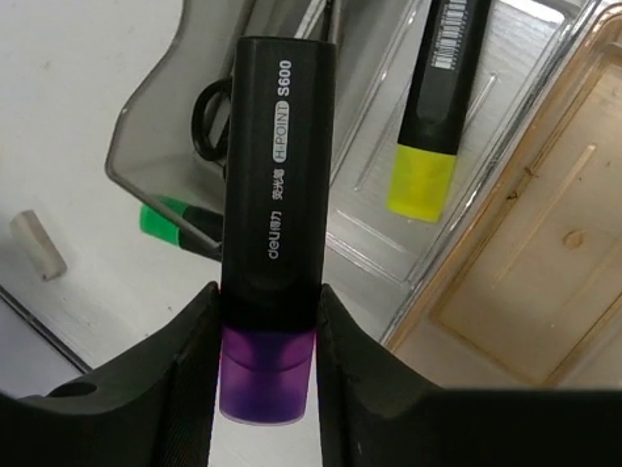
Of the two, the spot at (x=381, y=126) and the spot at (x=246, y=168), the farther is the spot at (x=381, y=126).
The depth of the spot at (x=520, y=276) is 24 cm.
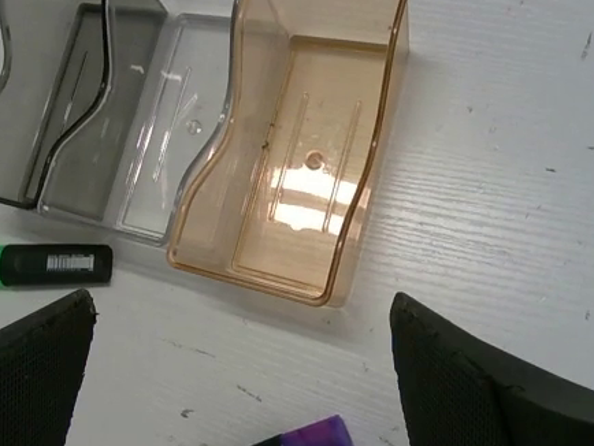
The depth of the spot at (x=218, y=133) is 28 cm.
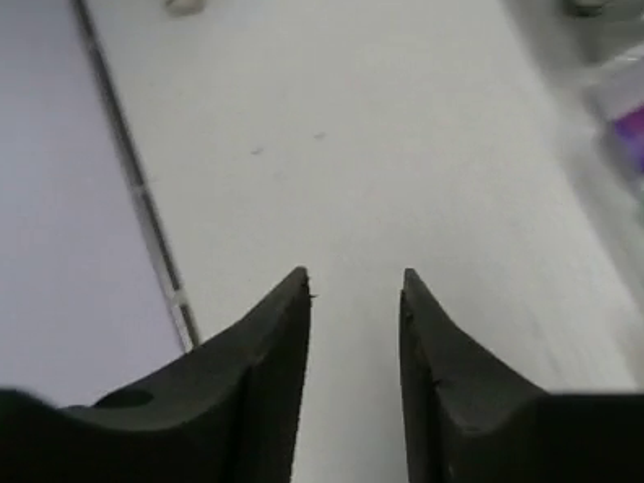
The depth of the spot at (x=379, y=30) is 30 cm.
